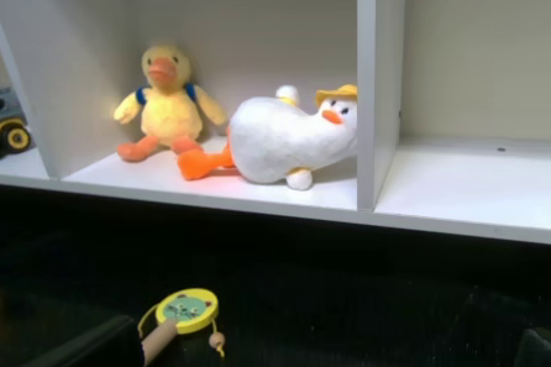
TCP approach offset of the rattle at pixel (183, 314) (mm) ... 171
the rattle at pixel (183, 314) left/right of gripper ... left
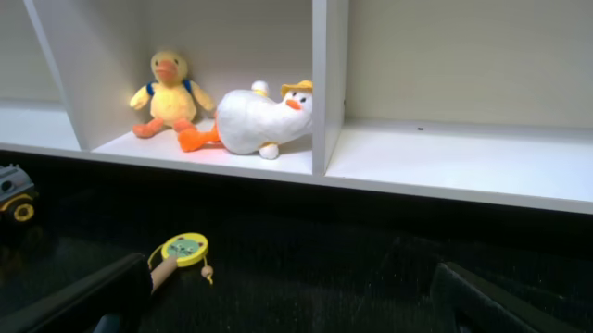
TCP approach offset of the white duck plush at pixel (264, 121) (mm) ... 250
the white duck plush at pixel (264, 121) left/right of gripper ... left
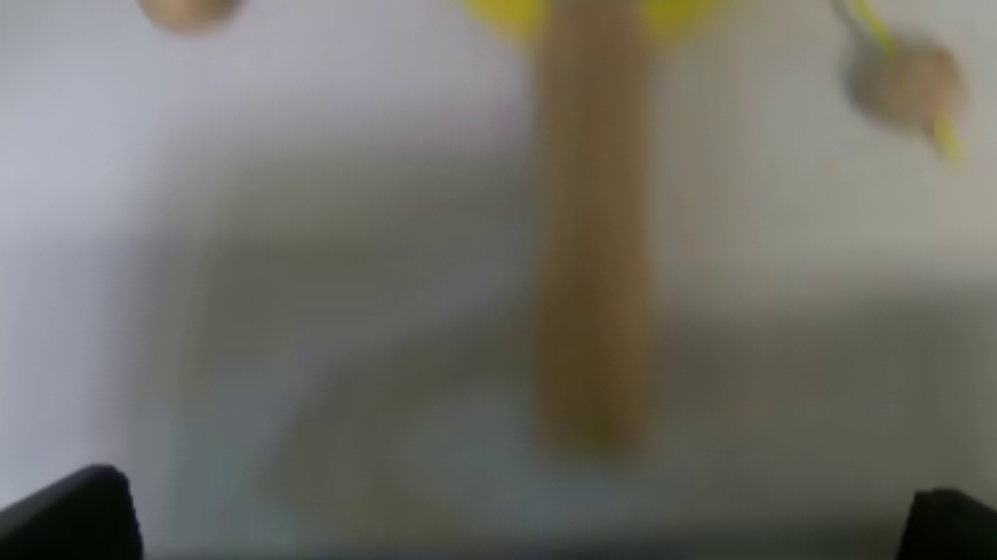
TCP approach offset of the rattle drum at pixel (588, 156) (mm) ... 35
